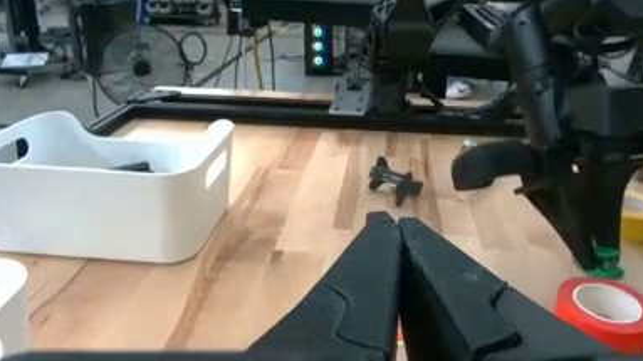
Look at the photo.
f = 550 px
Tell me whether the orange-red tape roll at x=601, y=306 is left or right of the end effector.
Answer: Right.
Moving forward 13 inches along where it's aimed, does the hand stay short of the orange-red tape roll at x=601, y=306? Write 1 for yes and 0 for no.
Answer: 0
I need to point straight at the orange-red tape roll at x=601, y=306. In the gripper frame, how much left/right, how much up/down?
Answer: Right by 6.8 inches, down by 7.4 inches.
